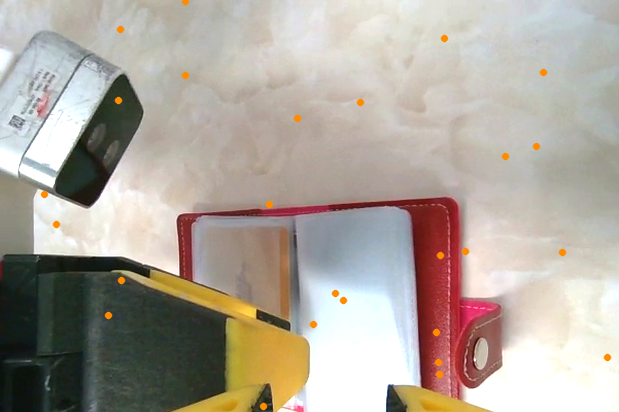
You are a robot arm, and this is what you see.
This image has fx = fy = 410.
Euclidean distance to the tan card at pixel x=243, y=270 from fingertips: 12.8 centimeters.
